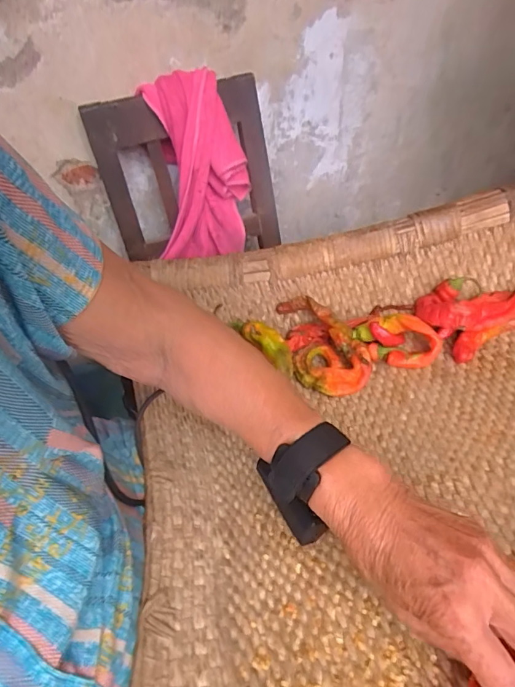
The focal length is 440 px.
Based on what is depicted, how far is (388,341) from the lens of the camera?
1.524ft

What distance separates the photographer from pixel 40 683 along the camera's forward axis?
220 mm

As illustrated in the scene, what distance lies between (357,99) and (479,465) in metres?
0.755

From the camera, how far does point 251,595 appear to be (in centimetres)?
31.7

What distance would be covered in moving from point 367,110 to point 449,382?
0.656m

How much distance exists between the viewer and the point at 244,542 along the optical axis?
0.346 m

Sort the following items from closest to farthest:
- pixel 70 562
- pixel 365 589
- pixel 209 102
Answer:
pixel 70 562 < pixel 365 589 < pixel 209 102

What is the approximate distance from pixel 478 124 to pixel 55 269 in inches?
46.86

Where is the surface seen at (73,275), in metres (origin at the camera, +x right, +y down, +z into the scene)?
(-0.104, -0.038, 0.246)

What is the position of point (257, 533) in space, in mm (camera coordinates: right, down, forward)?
(0, 154, 353)

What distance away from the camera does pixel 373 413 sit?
1.429ft

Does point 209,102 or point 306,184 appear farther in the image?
point 306,184

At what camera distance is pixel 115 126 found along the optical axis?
1.914 feet

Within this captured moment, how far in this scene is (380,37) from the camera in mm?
800

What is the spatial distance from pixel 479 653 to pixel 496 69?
1.196 m

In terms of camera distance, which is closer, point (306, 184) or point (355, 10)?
point (355, 10)

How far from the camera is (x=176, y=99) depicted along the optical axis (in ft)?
1.909

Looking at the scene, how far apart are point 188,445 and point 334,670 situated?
0.205 metres

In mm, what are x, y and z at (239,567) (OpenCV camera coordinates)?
(-13, 170, 331)

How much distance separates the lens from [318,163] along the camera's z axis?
88.7 centimetres

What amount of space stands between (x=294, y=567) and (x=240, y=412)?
0.130m

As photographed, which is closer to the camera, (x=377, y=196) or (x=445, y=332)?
(x=445, y=332)

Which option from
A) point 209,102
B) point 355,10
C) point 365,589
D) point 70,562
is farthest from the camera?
point 355,10
